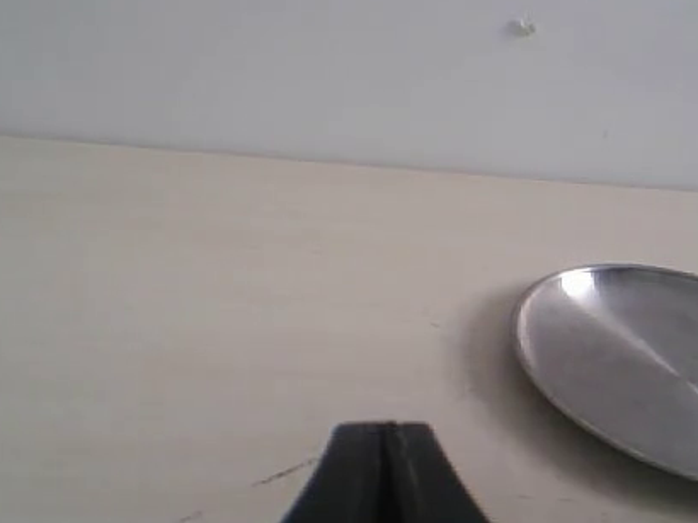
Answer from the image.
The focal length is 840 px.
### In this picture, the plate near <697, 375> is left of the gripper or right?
right

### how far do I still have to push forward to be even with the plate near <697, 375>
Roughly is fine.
approximately 32 centimetres

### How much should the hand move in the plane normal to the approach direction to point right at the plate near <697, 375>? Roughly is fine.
right by 18 centimetres, down by 16 centimetres

